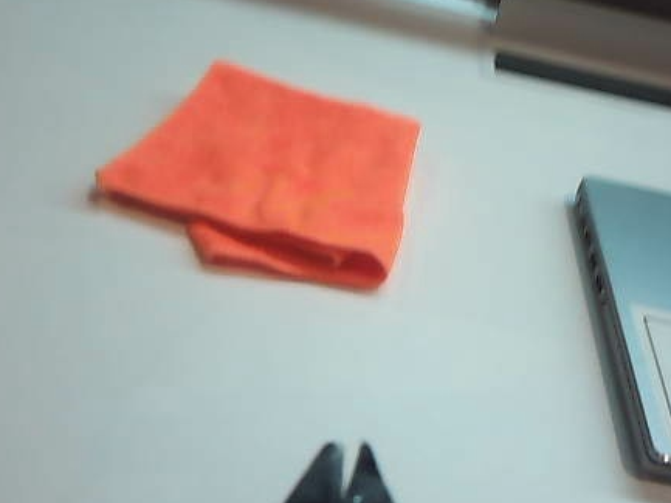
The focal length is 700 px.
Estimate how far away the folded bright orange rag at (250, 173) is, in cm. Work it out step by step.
Real size ≈ 16.3 cm
Opposite edges: (141, 141), (404, 219)
Size in pixels = sqrt((404 - 141)^2 + (219 - 141)^2) = 274 px
Depth = focal length * real size / size in pixels = 700 * 16.3 / 274 = 41.6 cm
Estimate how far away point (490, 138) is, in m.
0.55
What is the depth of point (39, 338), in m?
0.31
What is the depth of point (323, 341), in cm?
34.3
